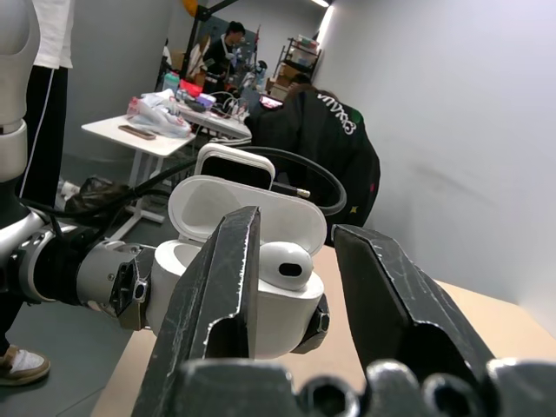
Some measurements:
[request] Depth order question: does the spot at pixel (27, 360) come after the spot at pixel (248, 225) going away from the camera? Answer yes or no.
[reply] yes
[request] Which is nearer to the camera, would you say: the spot at pixel (138, 247) or the spot at pixel (234, 200)?
[reply] the spot at pixel (234, 200)
[request] If I'm looking through this camera, how far away is the spot at pixel (258, 127)?
[reply] 1075 mm
[request] Checking: how far is the spot at pixel (23, 372) from my camera right now?
[reply] 1003 mm
[request] What's the range from the camera to the spot at pixel (239, 178)?
[reply] 196 mm
